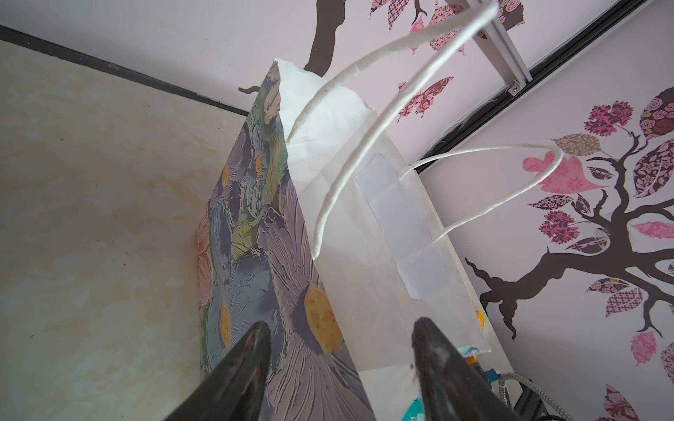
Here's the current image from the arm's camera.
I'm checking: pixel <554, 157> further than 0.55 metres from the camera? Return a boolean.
true

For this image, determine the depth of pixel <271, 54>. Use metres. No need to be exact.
I'd say 0.48 metres.

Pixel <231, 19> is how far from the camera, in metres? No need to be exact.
Somewhere near 0.41 metres.

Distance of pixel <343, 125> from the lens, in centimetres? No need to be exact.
Estimated at 23 centimetres.

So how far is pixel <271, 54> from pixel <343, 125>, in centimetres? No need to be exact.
The distance is about 36 centimetres.

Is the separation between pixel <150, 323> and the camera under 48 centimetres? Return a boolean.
true

